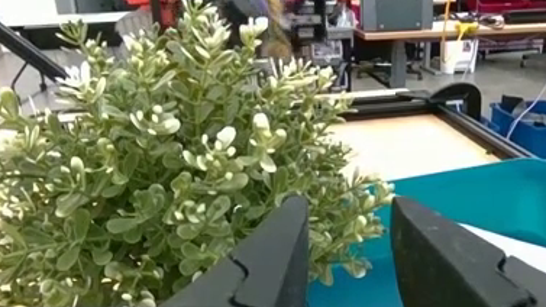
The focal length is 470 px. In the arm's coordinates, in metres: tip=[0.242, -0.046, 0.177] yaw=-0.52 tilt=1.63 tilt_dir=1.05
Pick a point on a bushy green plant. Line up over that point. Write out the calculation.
Bushy green plant: at (139, 180)
Where the gripper would land: below the image
Offset right in the image ≈ -0.071 m
Offset up in the image ≈ 0.057 m
Image right, in the arm's axes = (cos(yaw), sin(yaw)) = (cos(-0.52), sin(-0.52)) = (0.868, -0.497)
Image up, in the arm's axes = (-sin(yaw), cos(yaw)) = (0.497, 0.868)
Move = offset right · image right + offset up · image up = -0.071 · (0.868, -0.497) + 0.057 · (0.497, 0.868) = (-0.033, 0.085) m
New position = tip + move = (0.242, -0.046) + (-0.033, 0.085) = (0.209, 0.039) m
Distance to move = √((-0.033)² + 0.085²) = 0.091 m
Lined up before the move (within 0.02 m)? 0.091 ≥ 0.02, so no
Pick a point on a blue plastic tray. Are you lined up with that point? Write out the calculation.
Blue plastic tray: at (520, 197)
Where the gripper would land: below the image
Offset right in the image ≈ 0.182 m
Offset up in the image ≈ 0.291 m
Image right, in the arm's axes = (cos(yaw), sin(yaw)) = (cos(-0.52), sin(-0.52)) = (0.868, -0.497)
Image up, in the arm's axes = (-sin(yaw), cos(yaw)) = (0.497, 0.868)
Move = offset right · image right + offset up · image up = 0.182 · (0.868, -0.497) + 0.291 · (0.497, 0.868) = (0.303, 0.162) m
New position = tip + move = (0.242, -0.046) + (0.303, 0.162) = (0.545, 0.116) m
Distance to move = √(0.303² + 0.162²) = 0.344 m
Lined up (within 0.02 m)? 0.344 ≥ 0.02, so no
